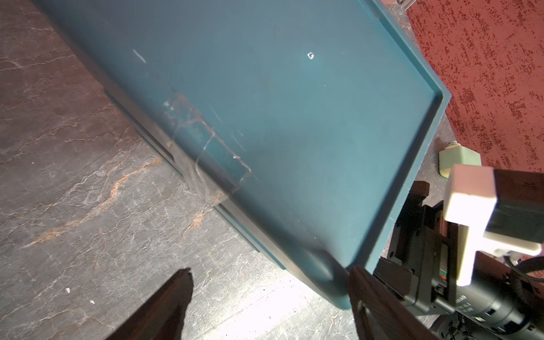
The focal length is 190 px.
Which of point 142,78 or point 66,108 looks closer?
point 142,78

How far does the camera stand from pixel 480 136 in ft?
1.818

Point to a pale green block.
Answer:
(459, 159)

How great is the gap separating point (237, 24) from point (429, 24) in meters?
0.771

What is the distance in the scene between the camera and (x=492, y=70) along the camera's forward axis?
50.2 cm

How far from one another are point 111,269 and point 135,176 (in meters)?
0.114

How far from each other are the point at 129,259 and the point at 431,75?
1.244ft

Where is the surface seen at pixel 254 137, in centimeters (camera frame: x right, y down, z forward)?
(-0.8, -1.5, 9.9)

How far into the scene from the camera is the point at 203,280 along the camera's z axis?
273mm

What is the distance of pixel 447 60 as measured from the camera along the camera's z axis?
568 mm

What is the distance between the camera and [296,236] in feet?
0.308

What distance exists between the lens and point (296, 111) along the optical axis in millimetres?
112

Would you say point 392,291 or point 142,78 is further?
point 392,291

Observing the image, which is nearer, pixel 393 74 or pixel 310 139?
pixel 310 139

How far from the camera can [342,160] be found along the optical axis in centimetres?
11.7

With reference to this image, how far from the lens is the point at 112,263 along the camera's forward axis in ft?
0.794

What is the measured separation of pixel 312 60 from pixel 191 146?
93mm

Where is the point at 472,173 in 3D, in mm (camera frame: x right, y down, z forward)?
(151, 3, 141)

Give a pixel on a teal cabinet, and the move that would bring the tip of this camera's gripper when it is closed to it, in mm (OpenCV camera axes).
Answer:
[294, 117], offset (14, -78, 15)
